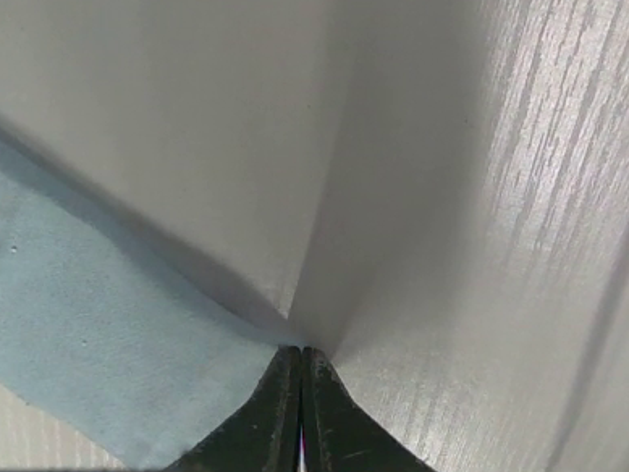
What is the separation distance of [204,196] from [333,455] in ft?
0.250

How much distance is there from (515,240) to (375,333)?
0.039m

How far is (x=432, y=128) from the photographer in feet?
0.417

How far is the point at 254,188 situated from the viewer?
0.457 ft

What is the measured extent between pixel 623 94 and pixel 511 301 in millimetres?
47

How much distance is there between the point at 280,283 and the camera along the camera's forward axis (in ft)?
0.487

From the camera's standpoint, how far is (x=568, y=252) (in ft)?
0.436

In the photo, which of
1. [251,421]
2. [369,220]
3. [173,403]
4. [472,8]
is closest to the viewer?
[251,421]

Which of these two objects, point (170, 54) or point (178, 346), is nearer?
point (170, 54)

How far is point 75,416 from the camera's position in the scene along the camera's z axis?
0.575 feet

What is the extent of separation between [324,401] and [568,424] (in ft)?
0.257

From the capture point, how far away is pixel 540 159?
0.413ft

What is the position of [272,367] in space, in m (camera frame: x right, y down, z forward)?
(-0.008, 0.026, 0.126)

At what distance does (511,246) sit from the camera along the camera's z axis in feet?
0.441

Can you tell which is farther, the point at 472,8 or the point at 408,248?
the point at 408,248

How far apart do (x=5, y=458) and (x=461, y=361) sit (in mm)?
147

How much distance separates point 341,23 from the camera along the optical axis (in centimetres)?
12.2

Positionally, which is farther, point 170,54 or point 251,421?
point 170,54

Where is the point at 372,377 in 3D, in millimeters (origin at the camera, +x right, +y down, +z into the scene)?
(14, 35, 155)

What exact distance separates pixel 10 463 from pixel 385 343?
13.1 centimetres

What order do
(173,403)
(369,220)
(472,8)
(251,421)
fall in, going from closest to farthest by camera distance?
(251,421) < (472,8) < (369,220) < (173,403)

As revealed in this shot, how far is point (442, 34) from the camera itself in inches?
4.71

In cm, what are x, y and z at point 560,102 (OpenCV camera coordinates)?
(4.6, -2.5, 12.1)
